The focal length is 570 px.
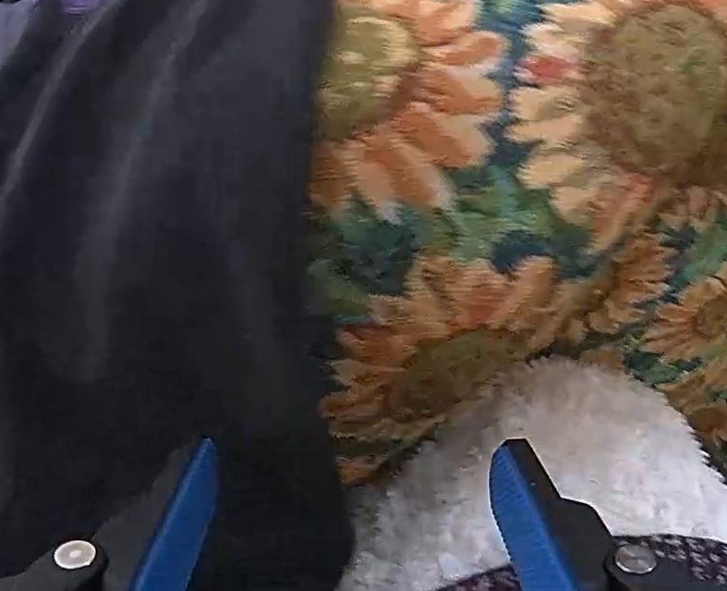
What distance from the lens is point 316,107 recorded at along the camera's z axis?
0.133 m

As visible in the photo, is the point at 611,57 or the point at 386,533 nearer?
the point at 611,57

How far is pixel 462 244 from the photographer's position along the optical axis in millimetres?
136

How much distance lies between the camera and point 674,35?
0.112 meters

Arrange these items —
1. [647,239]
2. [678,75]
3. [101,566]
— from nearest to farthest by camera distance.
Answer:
[101,566]
[678,75]
[647,239]

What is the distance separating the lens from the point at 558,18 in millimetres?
121

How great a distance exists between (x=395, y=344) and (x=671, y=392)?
217mm

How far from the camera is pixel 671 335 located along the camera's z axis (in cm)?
22.8

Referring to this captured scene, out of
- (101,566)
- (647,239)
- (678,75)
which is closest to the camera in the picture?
(101,566)

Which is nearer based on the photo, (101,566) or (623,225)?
(101,566)

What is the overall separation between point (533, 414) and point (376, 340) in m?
0.080

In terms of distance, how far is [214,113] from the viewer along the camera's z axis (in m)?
0.133

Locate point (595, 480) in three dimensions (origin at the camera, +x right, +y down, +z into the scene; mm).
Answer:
(77, 61, 170)

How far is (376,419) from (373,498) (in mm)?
48

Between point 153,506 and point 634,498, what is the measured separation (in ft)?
0.489

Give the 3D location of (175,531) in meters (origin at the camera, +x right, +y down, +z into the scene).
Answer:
(-0.031, 0.039, 0.084)

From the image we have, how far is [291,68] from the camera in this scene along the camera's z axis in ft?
0.439

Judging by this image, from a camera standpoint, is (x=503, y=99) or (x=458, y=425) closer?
(x=503, y=99)

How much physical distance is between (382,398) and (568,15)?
114 mm

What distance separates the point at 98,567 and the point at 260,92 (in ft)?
0.363

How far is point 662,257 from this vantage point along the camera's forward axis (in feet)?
0.604

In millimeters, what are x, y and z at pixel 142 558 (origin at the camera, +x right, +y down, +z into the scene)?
(-32, 39, 73)

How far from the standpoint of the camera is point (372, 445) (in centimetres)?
17.4
